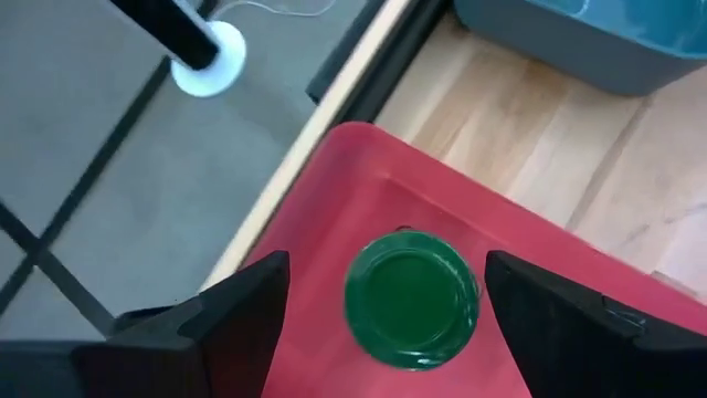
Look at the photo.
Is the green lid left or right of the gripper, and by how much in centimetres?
right: 0.8
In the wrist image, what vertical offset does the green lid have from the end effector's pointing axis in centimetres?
down: 1.5
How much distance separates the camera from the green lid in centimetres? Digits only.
11.6
